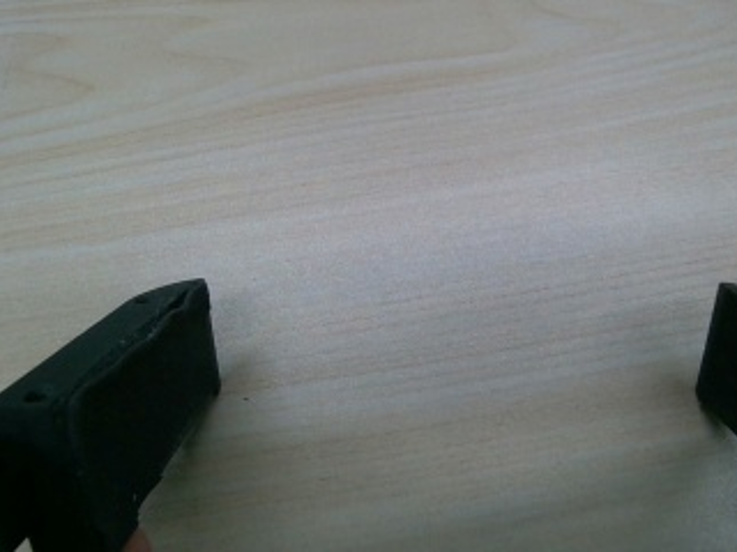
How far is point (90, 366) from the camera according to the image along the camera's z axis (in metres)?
0.064

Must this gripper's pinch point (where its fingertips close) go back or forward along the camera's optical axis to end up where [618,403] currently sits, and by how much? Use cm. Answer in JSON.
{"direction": "back", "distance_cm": 2.0}

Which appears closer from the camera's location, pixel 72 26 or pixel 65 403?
pixel 65 403

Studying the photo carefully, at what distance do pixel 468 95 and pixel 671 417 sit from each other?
89mm

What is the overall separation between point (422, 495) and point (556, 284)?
0.051 meters

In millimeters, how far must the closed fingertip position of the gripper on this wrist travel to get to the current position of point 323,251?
32

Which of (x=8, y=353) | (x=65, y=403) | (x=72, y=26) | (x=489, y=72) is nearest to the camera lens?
(x=65, y=403)

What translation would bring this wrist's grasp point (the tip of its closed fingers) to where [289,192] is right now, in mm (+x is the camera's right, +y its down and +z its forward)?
(-38, -27, 8)

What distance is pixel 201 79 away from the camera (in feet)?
0.454

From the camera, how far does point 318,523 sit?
90mm

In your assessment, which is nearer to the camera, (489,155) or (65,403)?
(65,403)

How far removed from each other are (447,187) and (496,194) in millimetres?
11

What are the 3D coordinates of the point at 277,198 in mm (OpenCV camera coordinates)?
(-21, -18, 120)

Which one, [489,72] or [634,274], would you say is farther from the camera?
[489,72]

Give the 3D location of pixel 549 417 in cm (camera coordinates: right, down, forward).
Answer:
(3.5, 2.7, 9.3)

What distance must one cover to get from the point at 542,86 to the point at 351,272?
0.072 m

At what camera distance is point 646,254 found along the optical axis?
0.105m

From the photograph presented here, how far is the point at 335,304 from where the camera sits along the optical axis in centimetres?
10.7

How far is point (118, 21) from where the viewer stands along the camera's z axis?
0.151 m

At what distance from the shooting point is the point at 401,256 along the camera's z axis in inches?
4.34

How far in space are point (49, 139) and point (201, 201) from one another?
0.152 feet

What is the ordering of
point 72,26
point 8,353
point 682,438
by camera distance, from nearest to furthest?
point 682,438, point 8,353, point 72,26

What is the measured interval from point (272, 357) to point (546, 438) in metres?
0.056

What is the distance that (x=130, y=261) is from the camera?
4.56 inches

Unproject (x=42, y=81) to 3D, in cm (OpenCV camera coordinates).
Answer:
(-8.7, -5.3, 14.2)

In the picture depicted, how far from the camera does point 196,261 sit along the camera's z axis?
0.114 m

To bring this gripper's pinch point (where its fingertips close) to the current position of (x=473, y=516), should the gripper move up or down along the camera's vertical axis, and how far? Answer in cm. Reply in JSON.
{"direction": "down", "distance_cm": 3.5}
